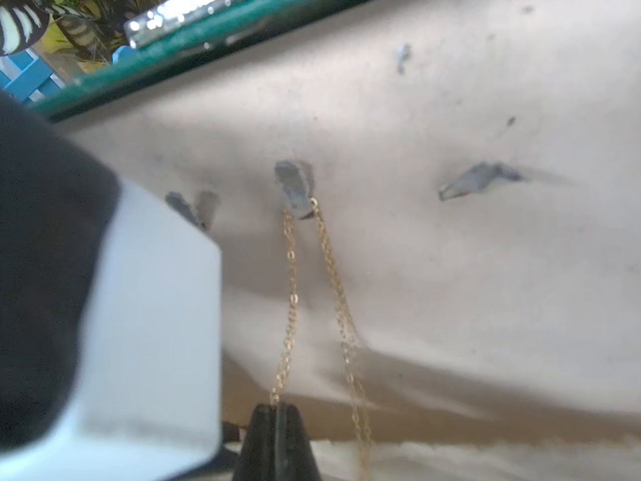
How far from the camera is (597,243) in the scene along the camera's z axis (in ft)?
0.302

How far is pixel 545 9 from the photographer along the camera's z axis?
0.066 metres

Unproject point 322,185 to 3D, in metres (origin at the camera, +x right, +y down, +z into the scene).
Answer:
(0.000, -0.015, 0.096)

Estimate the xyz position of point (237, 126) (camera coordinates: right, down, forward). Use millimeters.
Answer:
(-23, -29, 88)

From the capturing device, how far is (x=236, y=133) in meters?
0.089

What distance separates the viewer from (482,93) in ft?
0.247

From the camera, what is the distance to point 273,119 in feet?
0.279

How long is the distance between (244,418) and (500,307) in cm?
12.1

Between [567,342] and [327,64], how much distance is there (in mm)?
103

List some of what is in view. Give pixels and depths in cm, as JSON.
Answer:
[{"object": "grey hook", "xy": [296, 186], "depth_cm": 9.6}, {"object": "cream-lined box", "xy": [534, 287], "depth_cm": 10.4}]

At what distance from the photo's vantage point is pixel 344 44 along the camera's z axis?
7.4 cm

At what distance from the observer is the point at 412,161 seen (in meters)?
0.087

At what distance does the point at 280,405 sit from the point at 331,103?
74mm

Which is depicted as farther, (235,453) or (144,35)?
(235,453)

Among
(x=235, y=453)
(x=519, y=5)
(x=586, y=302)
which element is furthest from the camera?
(x=235, y=453)

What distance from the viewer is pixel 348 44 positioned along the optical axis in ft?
0.242
